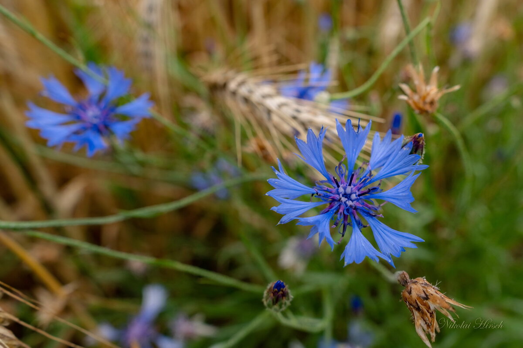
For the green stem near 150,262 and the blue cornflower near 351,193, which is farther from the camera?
green stem
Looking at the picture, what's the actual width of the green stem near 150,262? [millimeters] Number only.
2
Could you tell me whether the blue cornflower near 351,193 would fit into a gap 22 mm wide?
nope
